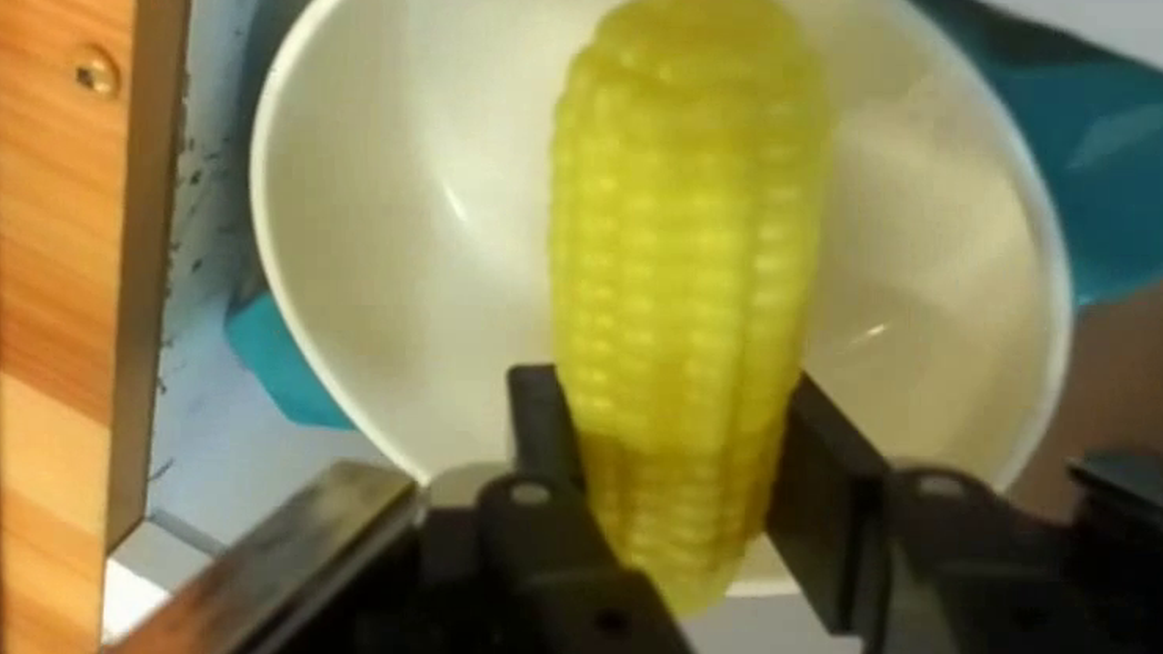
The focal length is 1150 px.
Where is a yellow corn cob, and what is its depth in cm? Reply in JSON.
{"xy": [693, 110], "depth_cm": 12.9}
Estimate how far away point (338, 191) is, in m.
0.200
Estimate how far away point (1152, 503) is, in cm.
12.0
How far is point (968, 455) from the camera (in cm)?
16.7
